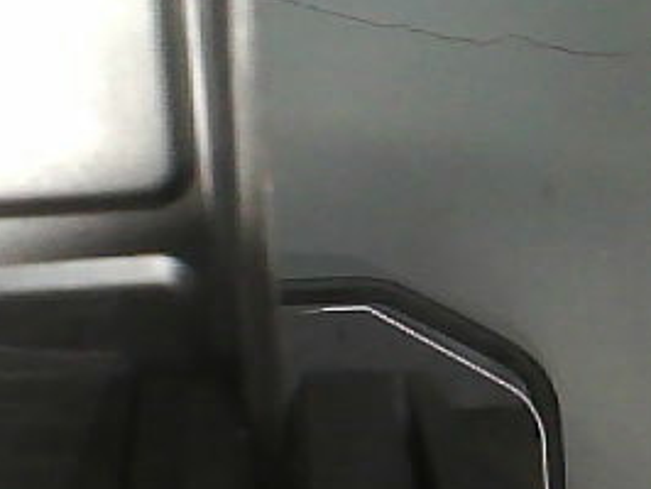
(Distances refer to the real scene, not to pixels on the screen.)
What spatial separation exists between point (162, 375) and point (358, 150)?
890 millimetres

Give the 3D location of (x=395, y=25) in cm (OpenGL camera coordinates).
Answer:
(5.7, 18.0, -98.5)

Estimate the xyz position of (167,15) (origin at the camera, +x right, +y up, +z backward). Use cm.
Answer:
(-1.6, 2.4, -12.3)

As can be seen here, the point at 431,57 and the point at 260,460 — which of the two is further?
the point at 431,57

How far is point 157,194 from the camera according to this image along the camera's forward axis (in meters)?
0.12

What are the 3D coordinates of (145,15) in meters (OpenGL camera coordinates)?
(-0.018, 0.023, -0.122)

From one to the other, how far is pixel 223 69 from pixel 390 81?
2.890ft

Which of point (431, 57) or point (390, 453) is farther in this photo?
point (431, 57)

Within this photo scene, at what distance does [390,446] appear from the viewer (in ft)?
0.34

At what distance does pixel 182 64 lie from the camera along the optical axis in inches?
4.90

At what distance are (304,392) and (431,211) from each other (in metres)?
0.91

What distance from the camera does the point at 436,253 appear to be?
3.321 ft

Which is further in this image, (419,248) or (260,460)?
(419,248)

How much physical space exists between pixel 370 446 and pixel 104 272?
0.04 metres

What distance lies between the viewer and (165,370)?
0.12m

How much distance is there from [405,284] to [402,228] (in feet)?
0.19

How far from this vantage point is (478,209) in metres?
1.01

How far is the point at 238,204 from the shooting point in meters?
0.12

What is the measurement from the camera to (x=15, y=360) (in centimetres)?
12.5

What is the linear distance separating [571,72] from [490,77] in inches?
2.64

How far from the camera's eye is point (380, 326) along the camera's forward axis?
888 millimetres
